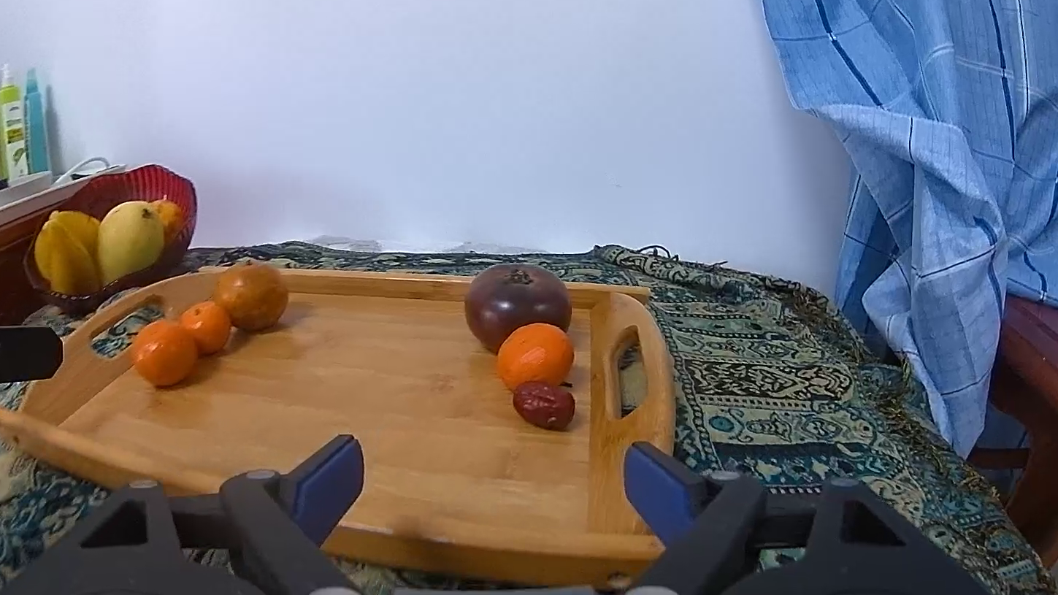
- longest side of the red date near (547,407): 3.0 cm
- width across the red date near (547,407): 2.1 cm
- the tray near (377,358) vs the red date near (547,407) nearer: the red date
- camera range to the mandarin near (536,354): 27.3 cm
